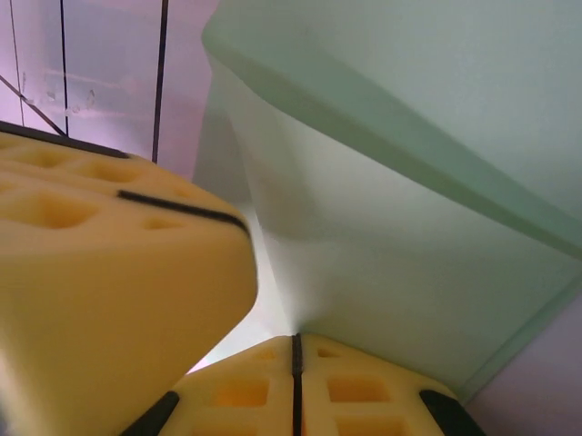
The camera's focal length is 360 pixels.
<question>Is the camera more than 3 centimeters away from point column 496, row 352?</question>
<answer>yes</answer>
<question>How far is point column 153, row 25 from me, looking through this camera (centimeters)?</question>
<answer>approx. 12.0 centimeters</answer>
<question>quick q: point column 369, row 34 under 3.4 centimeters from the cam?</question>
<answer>no</answer>
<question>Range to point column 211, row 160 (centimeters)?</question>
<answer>approx. 11.0 centimeters</answer>
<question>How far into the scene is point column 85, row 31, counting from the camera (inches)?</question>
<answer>approx. 6.3 inches</answer>
